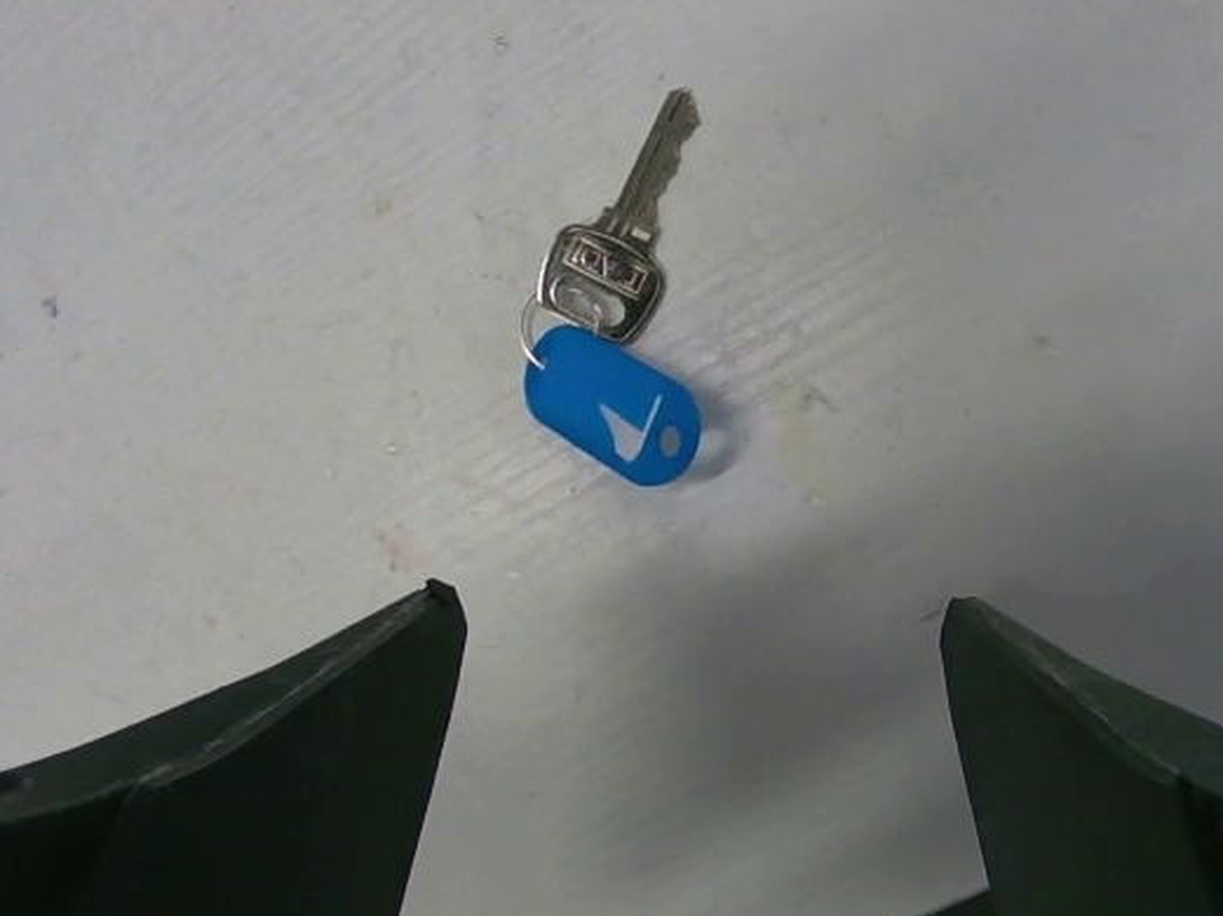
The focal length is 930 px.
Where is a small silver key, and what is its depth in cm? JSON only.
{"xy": [595, 261], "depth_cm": 19.5}
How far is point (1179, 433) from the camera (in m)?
0.176
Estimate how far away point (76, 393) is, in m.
0.226
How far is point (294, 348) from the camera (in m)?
0.213
